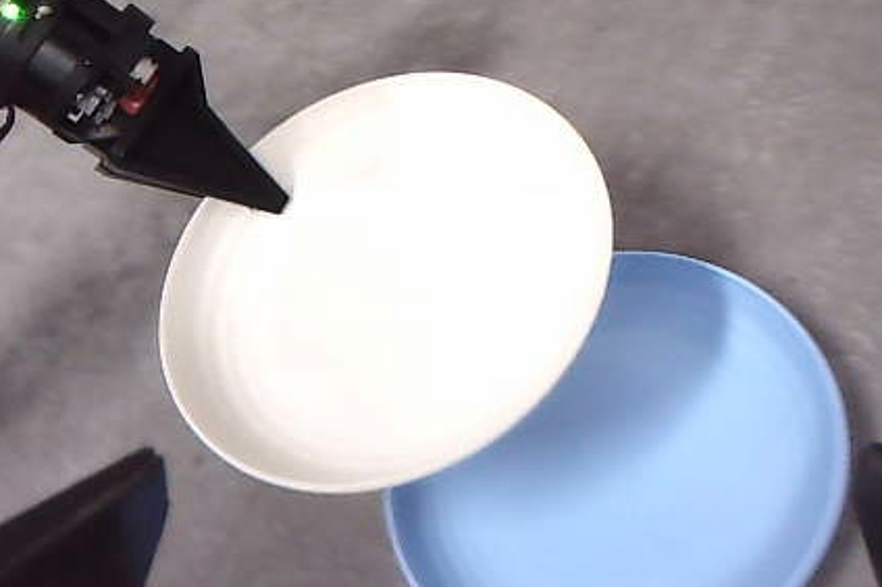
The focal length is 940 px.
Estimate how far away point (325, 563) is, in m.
0.431
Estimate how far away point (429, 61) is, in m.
0.622
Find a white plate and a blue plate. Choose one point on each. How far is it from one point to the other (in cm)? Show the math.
White plate: at (360, 336), depth ≈ 39.8 cm
Blue plate: at (652, 515), depth ≈ 39.9 cm
Gap in the image plane ≈ 14.5 cm
Depth gap = 39.9 - 39.8 = 0.1 cm
Total distance = √(gap in the image plane² + depth gap²) = √(14.5² + 0.1²) = 14.5 cm
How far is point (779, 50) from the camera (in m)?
0.537
